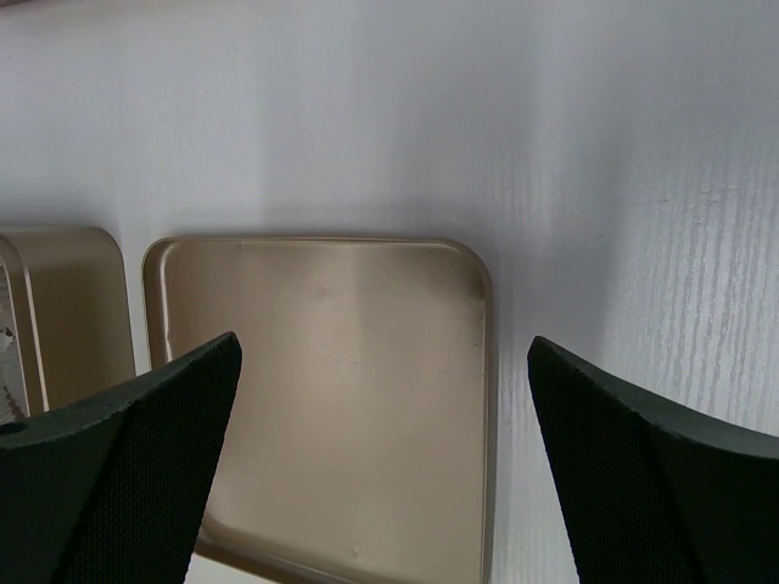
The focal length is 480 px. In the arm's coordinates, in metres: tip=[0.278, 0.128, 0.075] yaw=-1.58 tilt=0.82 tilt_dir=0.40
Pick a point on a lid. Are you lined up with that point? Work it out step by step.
Lid: at (353, 477)
Spot straight below the gripper: (441, 314)
Offset right in the picture ≈ -0.045 m
Offset up in the picture ≈ -0.087 m
Picture right, in the arm's axes = (cos(yaw), sin(yaw)) = (cos(-1.58), sin(-1.58)) = (-0.009, -1.000)
Picture up, in the arm's axes = (-sin(yaw), cos(yaw)) = (1.000, -0.009)
Move = offset right * picture right + offset up * picture up = -0.045 * (-0.009, -1.000) + (-0.087) * (1.000, -0.009) = (-0.087, 0.046) m
Goal = tip + move = (0.278, 0.128) + (-0.087, 0.046) = (0.191, 0.174) m
Length of the move = sqrt((-0.087)^2 + 0.046^2) = 0.098 m
Lined up (within 0.02 m)? 0.098 >= 0.02, so no
